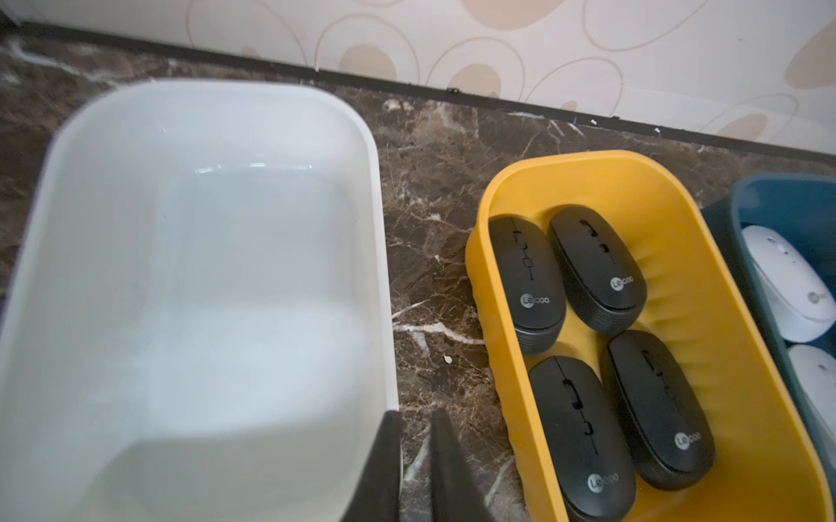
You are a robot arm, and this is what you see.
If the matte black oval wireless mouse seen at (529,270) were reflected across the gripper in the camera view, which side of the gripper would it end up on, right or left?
left
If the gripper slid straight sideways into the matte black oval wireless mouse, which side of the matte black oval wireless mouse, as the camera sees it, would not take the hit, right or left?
right
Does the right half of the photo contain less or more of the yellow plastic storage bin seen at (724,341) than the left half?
more
